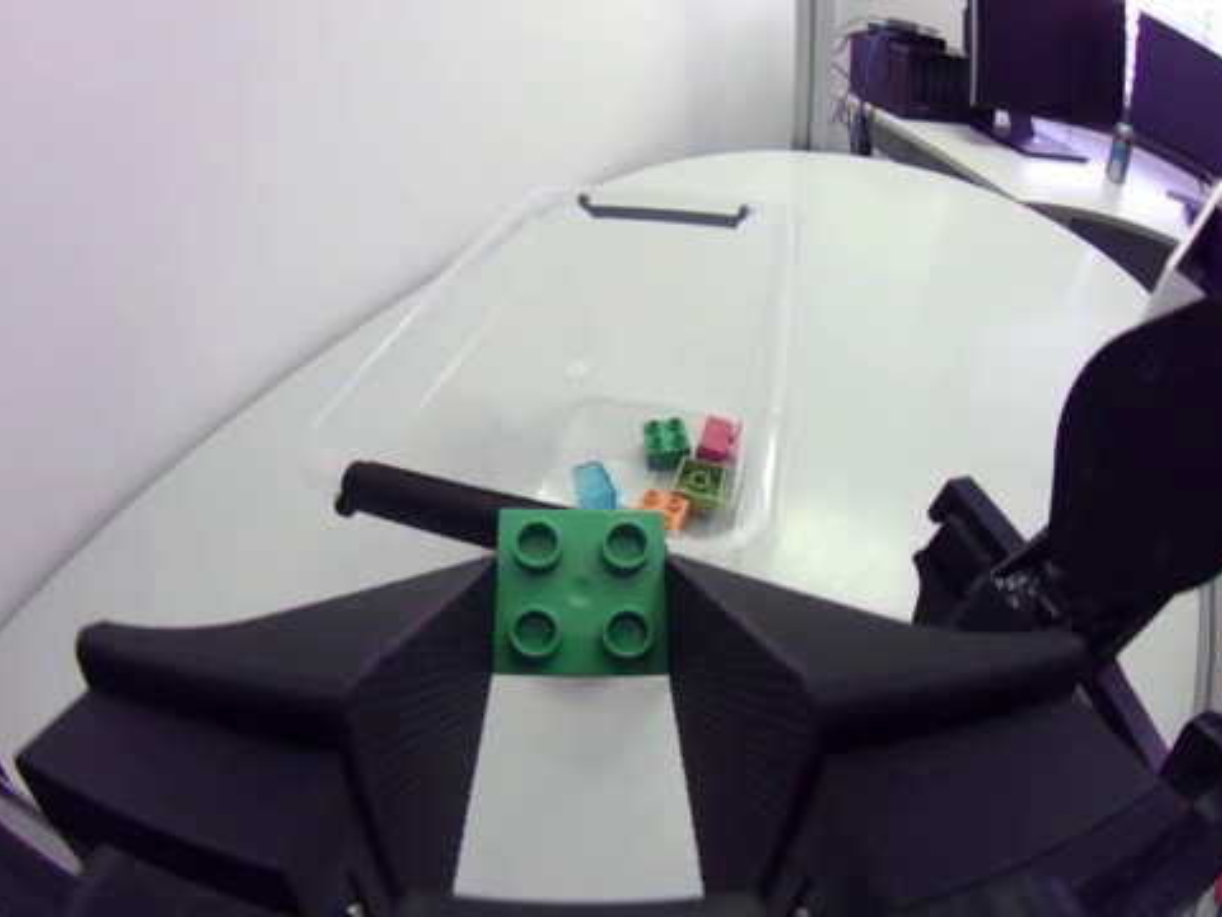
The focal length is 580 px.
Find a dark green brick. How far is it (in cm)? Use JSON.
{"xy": [584, 587], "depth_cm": 9.9}
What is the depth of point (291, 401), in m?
0.542
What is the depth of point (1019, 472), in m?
0.370
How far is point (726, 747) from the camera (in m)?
0.062
